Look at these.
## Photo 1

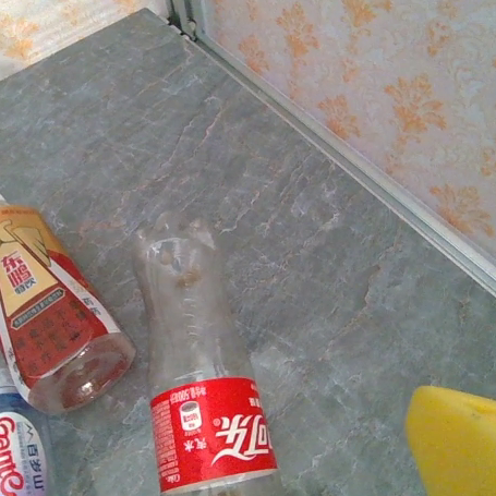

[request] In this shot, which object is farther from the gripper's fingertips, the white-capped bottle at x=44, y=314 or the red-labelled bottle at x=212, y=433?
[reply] The white-capped bottle
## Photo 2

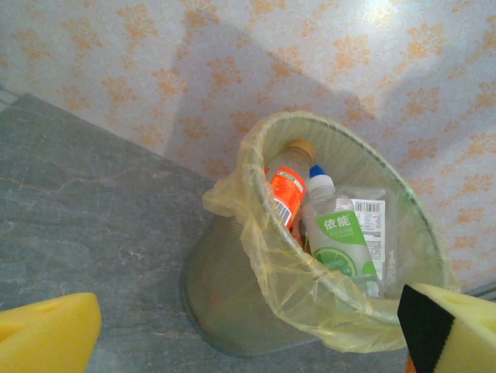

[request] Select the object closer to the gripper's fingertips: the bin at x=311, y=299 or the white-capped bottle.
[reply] The bin
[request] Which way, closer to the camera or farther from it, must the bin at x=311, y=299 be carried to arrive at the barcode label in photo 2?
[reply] Farther
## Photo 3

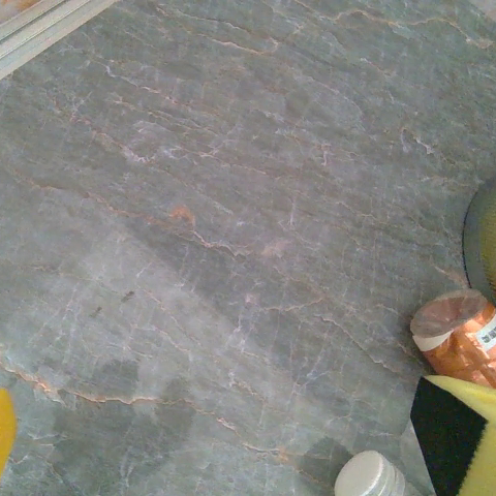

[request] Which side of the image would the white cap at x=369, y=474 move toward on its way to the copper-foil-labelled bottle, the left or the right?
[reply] Right
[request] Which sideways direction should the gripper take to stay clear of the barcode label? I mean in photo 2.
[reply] Left
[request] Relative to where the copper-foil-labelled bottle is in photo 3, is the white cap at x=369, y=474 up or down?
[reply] Down
